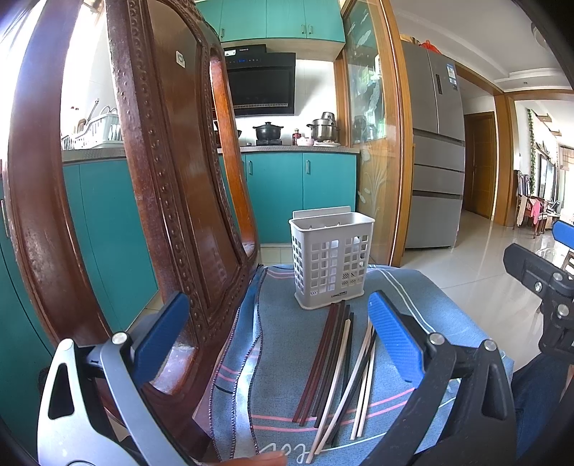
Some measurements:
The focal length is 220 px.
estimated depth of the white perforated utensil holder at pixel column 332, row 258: 36 cm
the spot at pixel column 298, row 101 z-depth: 185 cm
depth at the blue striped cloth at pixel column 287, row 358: 27 cm
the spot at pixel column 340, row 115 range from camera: 183 cm
